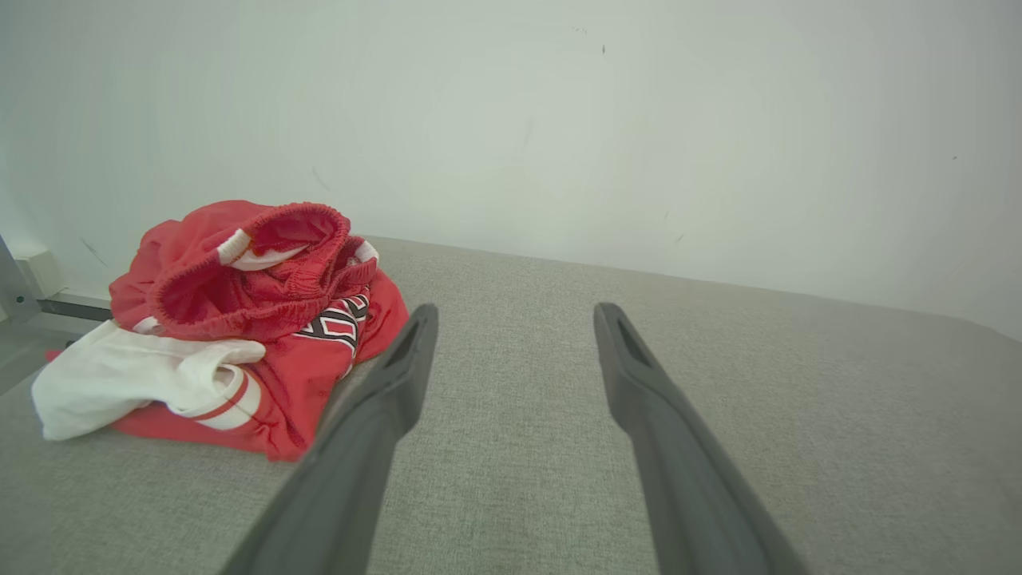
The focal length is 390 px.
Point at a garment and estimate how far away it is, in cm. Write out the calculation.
Pixel: (253, 272)
Edges: (253, 450), (262, 205)
Apparent span = √((262 - 253)² + (450 - 205)²) = 245 px
True span ≈ 14.2 cm
Distance = focal length × true span / apparent span = 390 × 14.2 / 245 = 22.6 cm
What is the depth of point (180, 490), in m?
0.198
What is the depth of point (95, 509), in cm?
18.5
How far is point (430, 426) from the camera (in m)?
0.245
